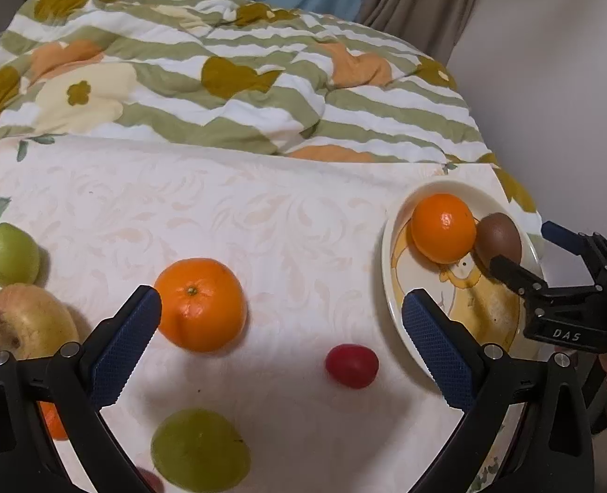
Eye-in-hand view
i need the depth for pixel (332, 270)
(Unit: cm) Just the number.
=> 21.9
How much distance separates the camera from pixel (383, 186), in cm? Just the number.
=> 27.1
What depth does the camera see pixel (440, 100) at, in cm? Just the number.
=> 69.5
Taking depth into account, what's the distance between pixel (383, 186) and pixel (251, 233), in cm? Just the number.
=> 13.8
